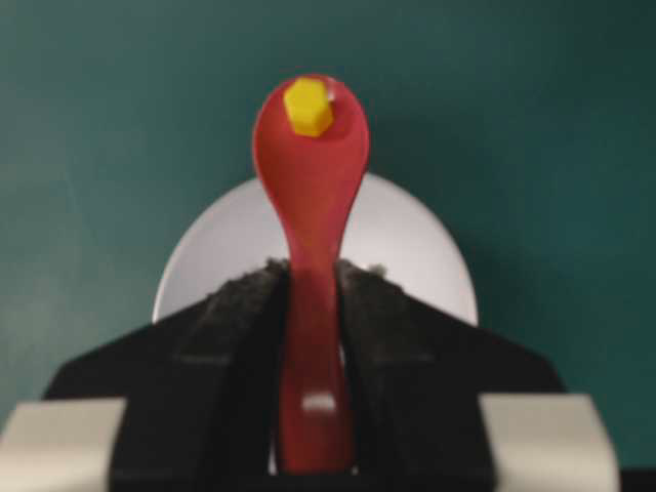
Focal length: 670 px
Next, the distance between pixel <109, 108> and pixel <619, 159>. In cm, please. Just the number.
31.5
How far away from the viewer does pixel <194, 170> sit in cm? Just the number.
41.2
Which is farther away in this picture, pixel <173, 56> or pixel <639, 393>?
pixel <173, 56>
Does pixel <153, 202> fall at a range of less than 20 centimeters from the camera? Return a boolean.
false
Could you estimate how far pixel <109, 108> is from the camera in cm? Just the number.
42.9
